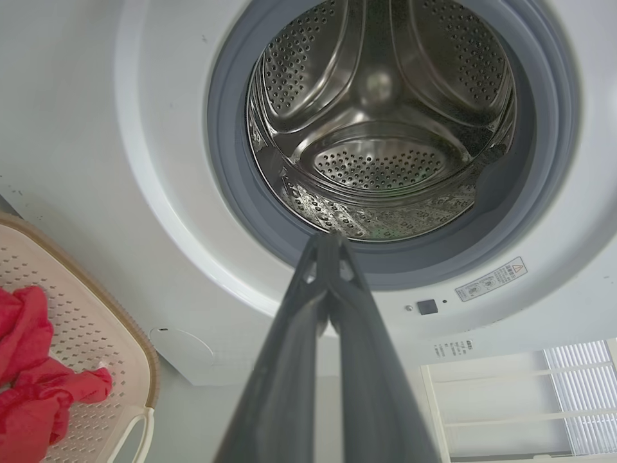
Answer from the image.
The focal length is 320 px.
the spot at (457, 247) depth from viewpoint = 36.0 centimeters
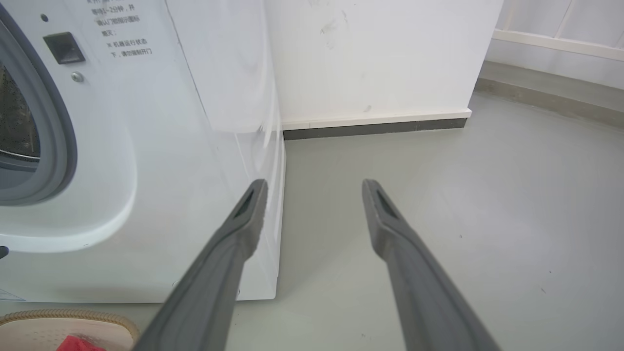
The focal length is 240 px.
the spot at (395, 243) depth from viewpoint = 8.1 centimeters
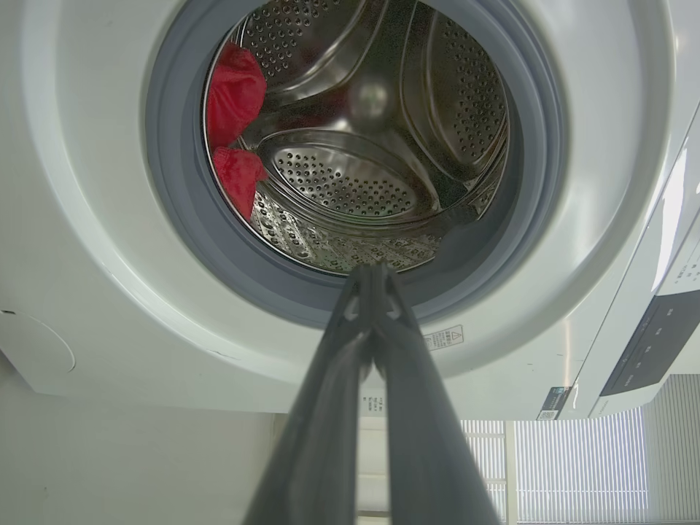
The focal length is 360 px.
the spot at (122, 57) depth from viewpoint = 27.7 centimeters
